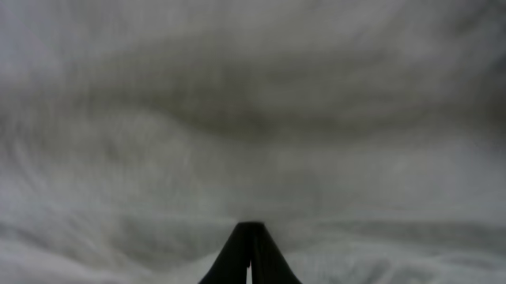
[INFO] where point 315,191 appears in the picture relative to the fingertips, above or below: above
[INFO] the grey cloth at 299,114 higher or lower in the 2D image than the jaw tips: higher
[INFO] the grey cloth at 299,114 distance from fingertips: 2 inches
